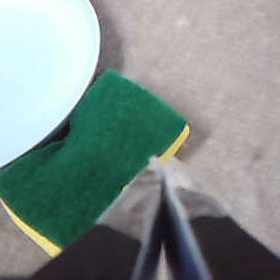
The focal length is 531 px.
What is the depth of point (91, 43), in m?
0.37
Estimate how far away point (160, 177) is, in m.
0.12
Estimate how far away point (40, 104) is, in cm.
35.4
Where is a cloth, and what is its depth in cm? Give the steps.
Position in the image: (90, 161)
Edge pixels: (20, 228), (156, 96)
Size in the image = sqrt((156 - 20)**2 + (228 - 96)**2) = 190 px
Physical size ~ 10.2 cm
Distance from the camera = focal length * physical size / size in the image = 531 * 10.2 / 190 = 28.5 cm
